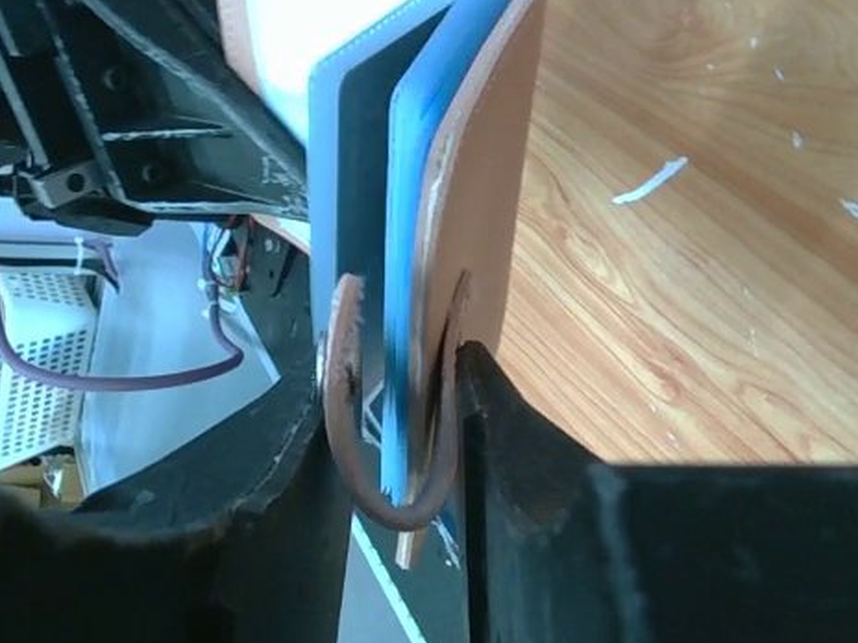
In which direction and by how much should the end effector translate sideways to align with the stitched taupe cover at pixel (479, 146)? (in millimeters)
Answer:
right 13 mm
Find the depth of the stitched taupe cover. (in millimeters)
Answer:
130 mm
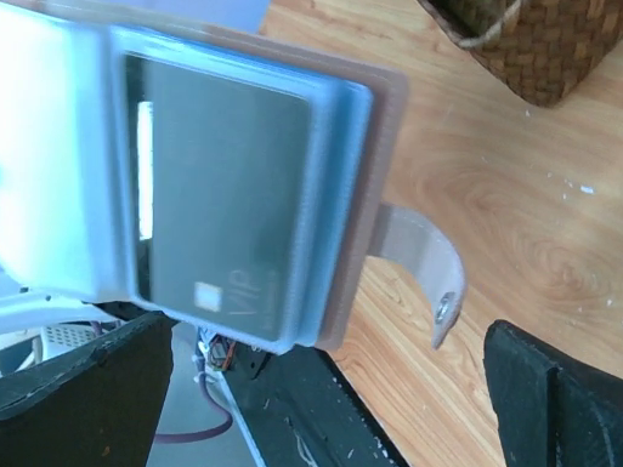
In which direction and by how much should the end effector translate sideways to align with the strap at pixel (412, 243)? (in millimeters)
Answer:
right 27 mm
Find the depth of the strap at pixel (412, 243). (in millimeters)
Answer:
170 mm
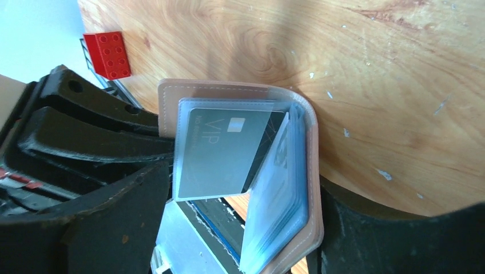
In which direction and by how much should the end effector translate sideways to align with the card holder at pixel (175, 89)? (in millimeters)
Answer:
left 26 mm
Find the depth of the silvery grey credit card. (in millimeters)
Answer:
142 mm
